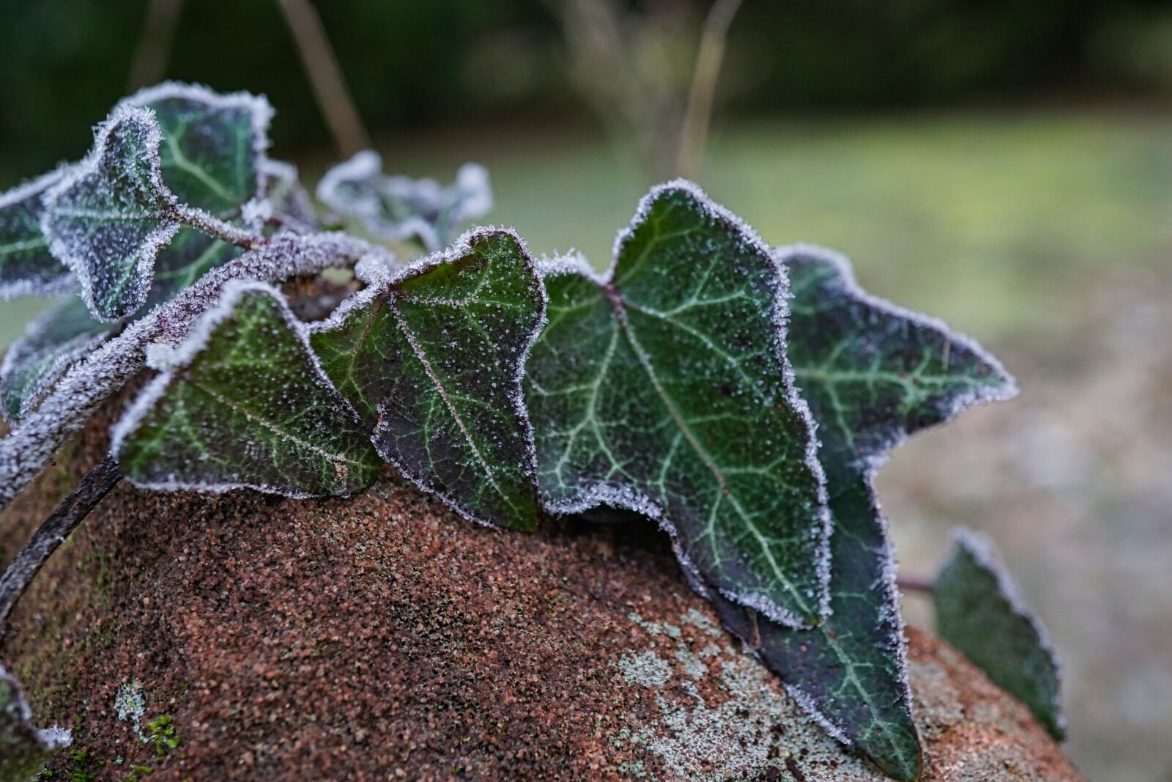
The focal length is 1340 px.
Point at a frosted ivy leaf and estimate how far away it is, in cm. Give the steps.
Position in the image: (685, 401)
Endpoints: (621, 232), (776, 619)
Size in pixels = √((776 - 621)² + (619 - 232)²) = 417 px
Real size ≈ 5.2 cm
Distance from the camera = focal length · real size / size in pixels = 1340 · 5.2 / 417 = 16.7 cm
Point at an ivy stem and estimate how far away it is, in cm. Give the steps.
Position in the image: (217, 228)
Endpoints: (175, 209), (259, 245)
Size in pixels = √((259 - 175)² + (245 - 209)²) = 91 px
Real size ≈ 1.1 cm
Distance from the camera = focal length · real size / size in pixels = 1340 · 1.1 / 91 = 16.2 cm
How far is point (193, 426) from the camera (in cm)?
14.4
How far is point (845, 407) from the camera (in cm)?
18.3
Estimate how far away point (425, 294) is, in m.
0.158
